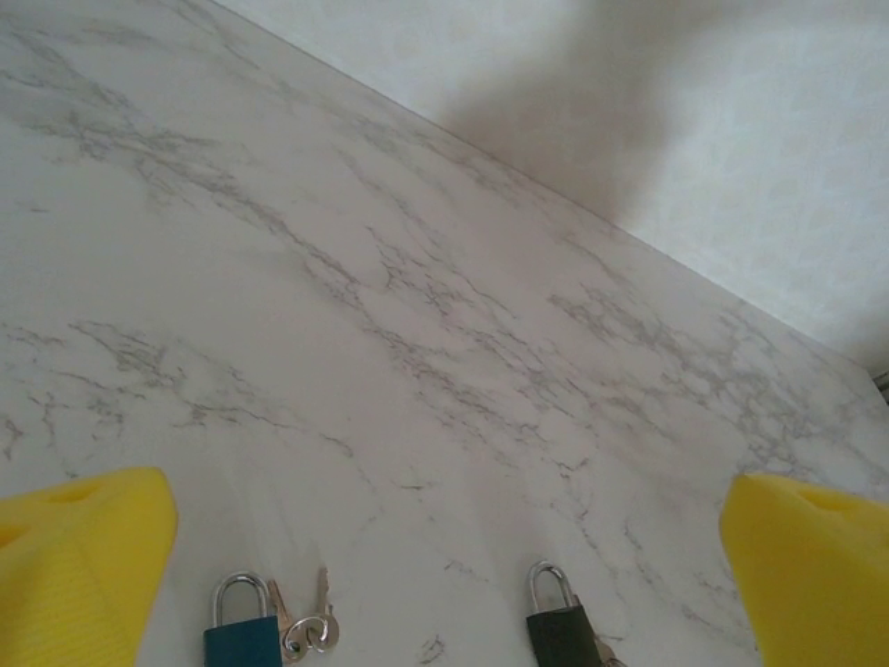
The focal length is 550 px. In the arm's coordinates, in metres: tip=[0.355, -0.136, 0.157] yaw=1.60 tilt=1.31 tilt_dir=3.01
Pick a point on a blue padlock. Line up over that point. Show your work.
Blue padlock: pixel (247, 642)
Where the gripper would land: (242, 654)
Offset right in the image ≈ 0.001 m
Offset up in the image ≈ 0.004 m
Image right, in the arm's axes = (cos(yaw), sin(yaw)) = (cos(1.60), sin(1.60)) = (-0.029, 1.000)
Image up, in the arm's axes = (-sin(yaw), cos(yaw)) = (-1.000, -0.029)
Move = offset right * image right + offset up * image up = 0.001 * (-0.029, 1.000) + 0.004 * (-1.000, -0.029) = (-0.004, 0.001) m
New position = tip + move = (0.355, -0.136) + (-0.004, 0.001) = (0.351, -0.135) m
Length of the move = sqrt((-0.004)^2 + 0.001^2) = 0.004 m
Lined up before moving (within 0.02 m)? 0.004 < 0.02, so yes
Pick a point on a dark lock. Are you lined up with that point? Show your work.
Dark lock: pixel (563, 638)
Where the gripper would land: (242, 654)
Offset right in the image ≈ 0.140 m
Offset up in the image ≈ 0.023 m
Image right, in the arm's axes = (cos(yaw), sin(yaw)) = (cos(1.60), sin(1.60)) = (-0.029, 1.000)
Image up, in the arm's axes = (-sin(yaw), cos(yaw)) = (-1.000, -0.029)
Move = offset right * image right + offset up * image up = 0.140 * (-0.029, 1.000) + 0.023 * (-1.000, -0.029) = (-0.027, 0.139) m
New position = tip + move = (0.355, -0.136) + (-0.027, 0.139) = (0.328, 0.003) m
Length of the move = sqrt((-0.027)^2 + 0.139^2) = 0.142 m
Lined up (within 0.02 m)? 0.142 >= 0.02, so no
